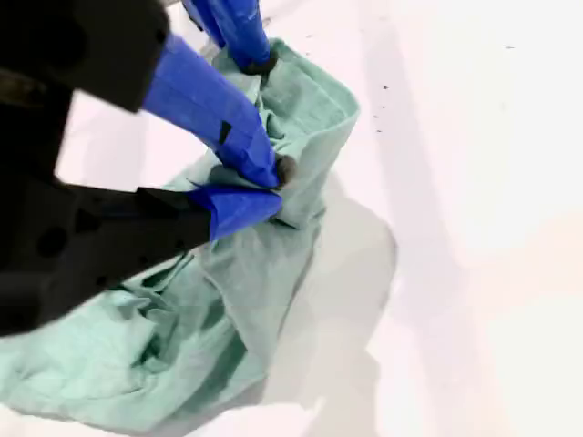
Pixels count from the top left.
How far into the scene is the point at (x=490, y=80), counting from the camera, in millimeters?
181 mm or so.

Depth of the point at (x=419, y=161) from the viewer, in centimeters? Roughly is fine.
It's 18 cm away.

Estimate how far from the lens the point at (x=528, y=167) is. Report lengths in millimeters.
155 mm from the camera.

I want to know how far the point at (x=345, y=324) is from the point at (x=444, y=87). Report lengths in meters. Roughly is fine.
It comes to 0.13 m.

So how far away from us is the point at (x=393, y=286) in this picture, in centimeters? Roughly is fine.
About 16 cm.

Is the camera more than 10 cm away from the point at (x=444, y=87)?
yes

